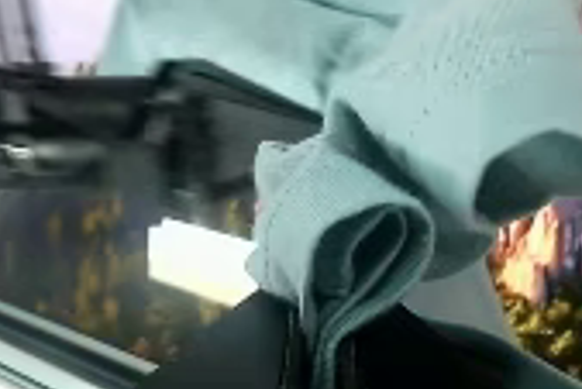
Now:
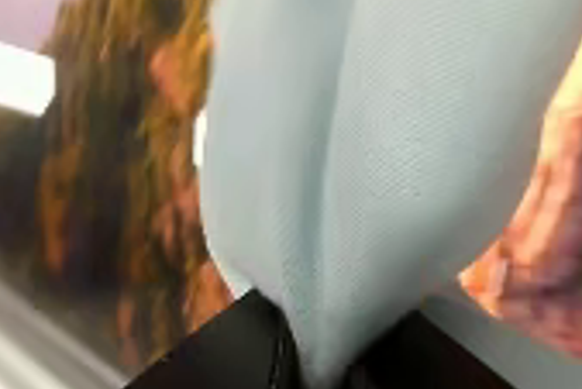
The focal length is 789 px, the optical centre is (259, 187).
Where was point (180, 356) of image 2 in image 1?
on the gripper
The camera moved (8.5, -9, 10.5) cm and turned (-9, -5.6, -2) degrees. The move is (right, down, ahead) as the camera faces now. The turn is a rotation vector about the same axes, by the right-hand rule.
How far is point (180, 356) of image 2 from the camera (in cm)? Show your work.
Match in image 1: it moves with the camera, so can't triangulate
Depth ≈ 12.4 cm
